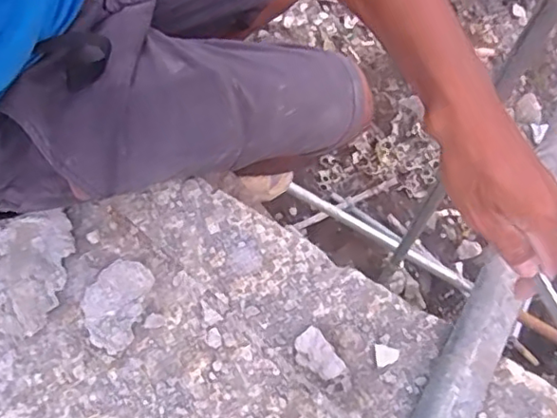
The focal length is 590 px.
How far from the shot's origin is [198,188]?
628 mm

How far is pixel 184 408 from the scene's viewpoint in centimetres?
53.5

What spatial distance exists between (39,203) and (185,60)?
19.4 cm

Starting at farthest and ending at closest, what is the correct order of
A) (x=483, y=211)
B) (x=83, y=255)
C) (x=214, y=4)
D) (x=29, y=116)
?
(x=214, y=4) > (x=83, y=255) > (x=29, y=116) > (x=483, y=211)

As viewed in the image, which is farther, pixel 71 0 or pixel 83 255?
pixel 83 255

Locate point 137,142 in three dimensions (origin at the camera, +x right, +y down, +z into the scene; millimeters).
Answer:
(-129, -60, 548)

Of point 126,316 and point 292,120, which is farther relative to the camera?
point 292,120

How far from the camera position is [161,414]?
533 mm

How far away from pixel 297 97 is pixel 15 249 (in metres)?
0.31

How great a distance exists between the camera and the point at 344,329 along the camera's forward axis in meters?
0.56

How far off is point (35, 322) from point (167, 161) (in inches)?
7.56

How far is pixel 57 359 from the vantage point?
1.833 feet

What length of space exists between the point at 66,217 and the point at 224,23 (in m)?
0.33

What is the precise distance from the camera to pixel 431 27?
1.307 ft

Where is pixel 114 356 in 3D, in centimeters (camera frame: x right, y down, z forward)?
(-15.3, 13.8, 55.6)

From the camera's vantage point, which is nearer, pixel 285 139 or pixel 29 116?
pixel 29 116

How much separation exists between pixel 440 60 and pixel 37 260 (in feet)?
1.33

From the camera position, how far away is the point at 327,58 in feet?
2.09

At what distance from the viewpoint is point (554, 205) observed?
0.40 meters

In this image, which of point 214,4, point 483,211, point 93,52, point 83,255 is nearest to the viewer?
point 483,211

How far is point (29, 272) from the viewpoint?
0.56 m

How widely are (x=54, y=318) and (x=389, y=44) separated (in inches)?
15.60

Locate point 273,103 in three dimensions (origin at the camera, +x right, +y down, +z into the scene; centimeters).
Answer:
(-0.5, -10.7, 60.1)
